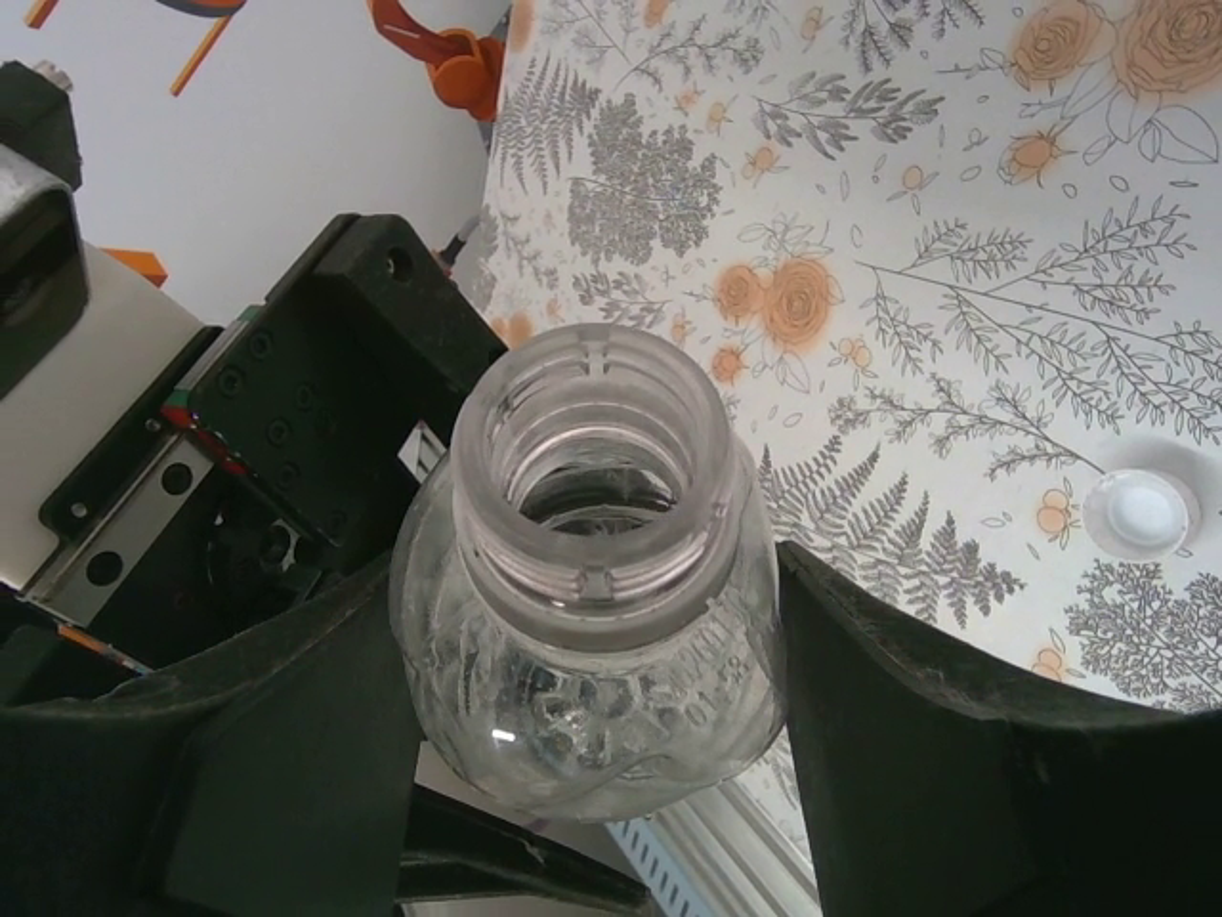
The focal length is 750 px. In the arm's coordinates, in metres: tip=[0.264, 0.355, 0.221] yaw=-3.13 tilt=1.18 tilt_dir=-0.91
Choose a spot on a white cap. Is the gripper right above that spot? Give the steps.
White cap: pixel (1142, 511)
Going straight down, the gripper lands at: (1086, 497)
Error right in the image ~ 0.019 m
Error up in the image ~ -0.003 m
Image right, in the arm's axes = (cos(yaw), sin(yaw)) = (cos(-3.13), sin(-3.13)) = (-1.000, -0.012)
Image up, in the arm's axes = (-sin(yaw), cos(yaw)) = (0.012, -1.000)
Move = error right * image right + error up * image up = 0.019 * (-1.000, -0.012) + (-0.003) * (0.012, -1.000) = (-0.019, 0.003) m
Target = tip + move = (0.264, 0.355) + (-0.019, 0.003) = (0.245, 0.358) m
Distance to move = sqrt((-0.019)**2 + 0.003**2) = 0.019 m
Lined up (within 0.02 m)? 0.019 < 0.02, so yes
